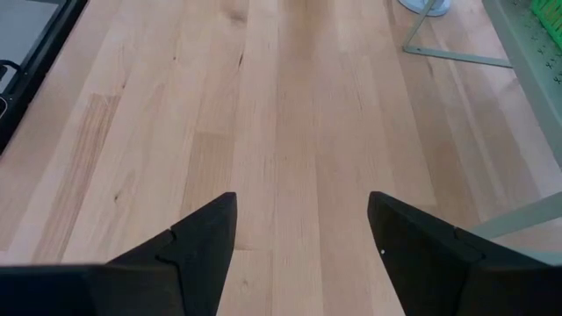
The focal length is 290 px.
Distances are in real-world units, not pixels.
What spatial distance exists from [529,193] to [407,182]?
0.522 ft

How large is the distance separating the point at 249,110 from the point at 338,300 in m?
0.232

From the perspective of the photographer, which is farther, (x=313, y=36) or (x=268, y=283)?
(x=313, y=36)

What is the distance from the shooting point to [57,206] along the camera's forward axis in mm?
272

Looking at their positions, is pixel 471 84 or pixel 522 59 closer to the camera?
pixel 522 59

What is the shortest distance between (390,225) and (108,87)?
370 mm

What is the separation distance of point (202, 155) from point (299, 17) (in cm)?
28.9

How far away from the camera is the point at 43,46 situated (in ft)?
1.187

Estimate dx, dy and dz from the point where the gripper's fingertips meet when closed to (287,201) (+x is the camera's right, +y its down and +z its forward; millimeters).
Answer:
(-2, 30, 195)

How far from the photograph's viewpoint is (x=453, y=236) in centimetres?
7.0

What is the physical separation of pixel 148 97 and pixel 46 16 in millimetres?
205

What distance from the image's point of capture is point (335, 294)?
0.872 ft

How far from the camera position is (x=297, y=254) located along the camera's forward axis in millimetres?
279

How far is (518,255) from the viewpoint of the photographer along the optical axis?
0.202ft

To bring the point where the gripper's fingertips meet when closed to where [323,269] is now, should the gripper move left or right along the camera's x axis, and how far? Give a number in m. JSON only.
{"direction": "right", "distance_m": 0.032}

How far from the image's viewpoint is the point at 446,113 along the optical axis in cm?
39.7

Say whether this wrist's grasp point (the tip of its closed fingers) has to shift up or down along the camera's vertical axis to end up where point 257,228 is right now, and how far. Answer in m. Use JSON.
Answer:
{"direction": "down", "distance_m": 0.054}

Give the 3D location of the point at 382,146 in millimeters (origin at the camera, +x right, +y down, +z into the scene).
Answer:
(128, -12, 355)

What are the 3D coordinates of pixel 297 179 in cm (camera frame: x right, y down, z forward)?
(1.9, 2.6, 31.9)

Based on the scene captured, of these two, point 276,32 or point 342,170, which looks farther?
point 276,32

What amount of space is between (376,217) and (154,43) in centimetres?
39.8

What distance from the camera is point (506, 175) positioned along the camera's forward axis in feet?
1.173

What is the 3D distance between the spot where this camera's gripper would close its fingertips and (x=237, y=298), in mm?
187

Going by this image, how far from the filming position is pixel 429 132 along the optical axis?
1.233ft

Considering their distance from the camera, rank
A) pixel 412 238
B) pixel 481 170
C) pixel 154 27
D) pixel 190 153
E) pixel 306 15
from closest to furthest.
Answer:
pixel 412 238 < pixel 190 153 < pixel 481 170 < pixel 154 27 < pixel 306 15

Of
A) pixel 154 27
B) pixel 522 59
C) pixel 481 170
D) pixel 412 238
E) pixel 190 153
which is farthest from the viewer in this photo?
pixel 154 27

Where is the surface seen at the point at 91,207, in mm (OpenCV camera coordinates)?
(-183, 50, 276)
